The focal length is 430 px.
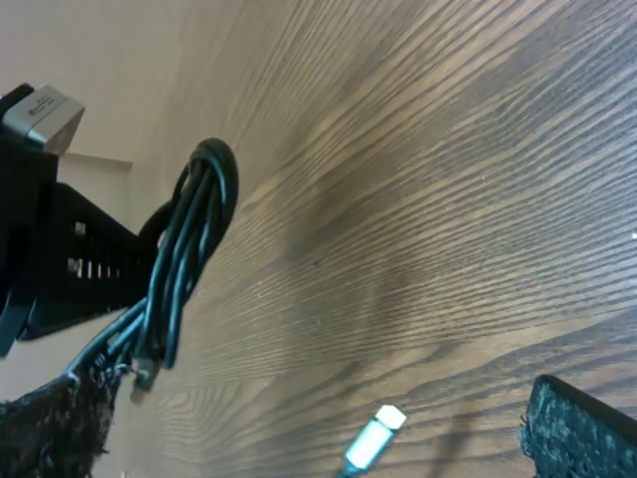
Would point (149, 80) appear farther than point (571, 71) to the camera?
Yes

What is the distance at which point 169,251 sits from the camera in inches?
7.02

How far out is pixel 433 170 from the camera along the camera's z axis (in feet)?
0.699

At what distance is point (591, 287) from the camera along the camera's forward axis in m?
0.148

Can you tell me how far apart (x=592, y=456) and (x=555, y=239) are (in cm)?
10.4

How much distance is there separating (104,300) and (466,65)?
20.7cm

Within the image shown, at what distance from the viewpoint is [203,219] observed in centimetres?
18.1

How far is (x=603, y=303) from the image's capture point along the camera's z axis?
14.5cm

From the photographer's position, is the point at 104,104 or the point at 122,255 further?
the point at 104,104

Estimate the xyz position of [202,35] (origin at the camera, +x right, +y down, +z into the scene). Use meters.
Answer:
(-0.156, -0.274, 0.575)

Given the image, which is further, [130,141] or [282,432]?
[130,141]

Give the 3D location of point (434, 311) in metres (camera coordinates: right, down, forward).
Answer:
(0.056, 0.035, 0.208)

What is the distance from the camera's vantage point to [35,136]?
0.217m

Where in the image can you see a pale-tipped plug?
(374, 436)

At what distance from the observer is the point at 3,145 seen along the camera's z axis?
18.0 cm

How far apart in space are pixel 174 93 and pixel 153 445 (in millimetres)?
564

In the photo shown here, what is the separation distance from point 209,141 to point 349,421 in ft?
0.593

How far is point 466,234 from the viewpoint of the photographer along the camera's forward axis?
0.636 feet
